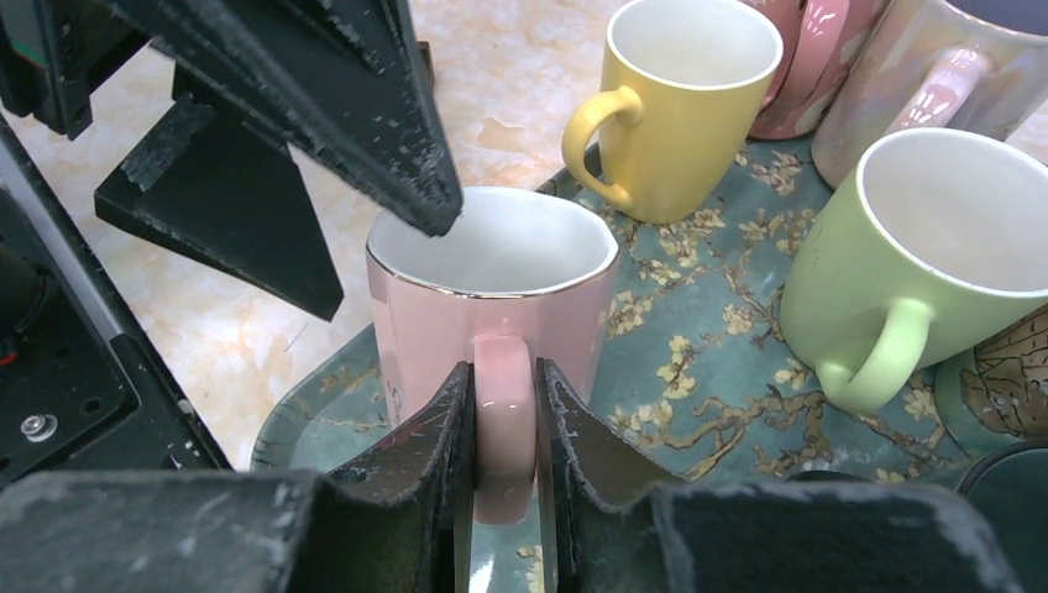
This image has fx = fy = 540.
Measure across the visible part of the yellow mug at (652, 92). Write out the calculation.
Physical span ~ 7.8 cm
Edge pixels: (602, 68), (745, 139)
Apparent span = sqrt((745 - 602)**2 + (139 - 68)**2) = 160 px
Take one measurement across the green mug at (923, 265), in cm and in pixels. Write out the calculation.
Physical span ~ 8.2 cm
Edge pixels: (858, 161), (973, 345)
Apparent span = sqrt((973 - 858)**2 + (345 - 161)**2) = 217 px
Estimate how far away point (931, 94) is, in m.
0.233
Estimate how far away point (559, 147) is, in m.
0.361
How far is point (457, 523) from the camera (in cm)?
8.7
